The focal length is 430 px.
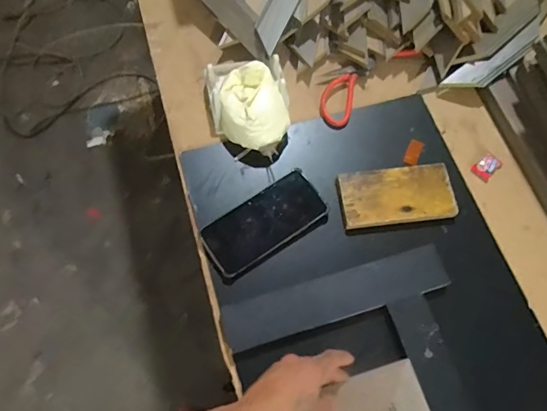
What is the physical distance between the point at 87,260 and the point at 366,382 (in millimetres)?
1128

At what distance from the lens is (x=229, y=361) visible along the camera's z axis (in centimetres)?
50.4

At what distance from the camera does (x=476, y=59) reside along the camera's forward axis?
639mm

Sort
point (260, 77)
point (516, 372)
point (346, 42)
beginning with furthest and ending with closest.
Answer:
point (346, 42), point (260, 77), point (516, 372)

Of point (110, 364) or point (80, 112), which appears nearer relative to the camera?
point (110, 364)

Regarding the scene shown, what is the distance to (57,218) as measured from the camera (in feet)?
4.57

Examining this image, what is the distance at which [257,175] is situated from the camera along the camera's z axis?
589 mm

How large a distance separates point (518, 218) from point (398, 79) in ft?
0.88

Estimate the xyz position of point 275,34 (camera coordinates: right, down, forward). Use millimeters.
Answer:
(3, -241, 602)

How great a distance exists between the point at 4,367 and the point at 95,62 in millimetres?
1038

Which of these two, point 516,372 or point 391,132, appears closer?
point 516,372

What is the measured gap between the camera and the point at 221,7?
25.46 inches

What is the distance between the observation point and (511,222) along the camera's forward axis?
590 millimetres

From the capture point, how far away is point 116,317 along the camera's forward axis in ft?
4.38

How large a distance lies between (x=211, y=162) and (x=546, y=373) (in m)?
0.49

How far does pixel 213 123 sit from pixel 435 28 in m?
0.36

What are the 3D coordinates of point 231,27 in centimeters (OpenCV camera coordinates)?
(-6.3, -26.9, 64.3)

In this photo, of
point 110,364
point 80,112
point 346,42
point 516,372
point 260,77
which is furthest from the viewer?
point 80,112

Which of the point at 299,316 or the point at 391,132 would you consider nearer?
the point at 299,316

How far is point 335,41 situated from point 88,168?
105.9 cm

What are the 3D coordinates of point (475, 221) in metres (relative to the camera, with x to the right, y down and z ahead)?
(0.275, 0.022, 0.584)

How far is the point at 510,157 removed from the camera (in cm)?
62.4

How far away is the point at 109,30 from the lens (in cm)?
148.7
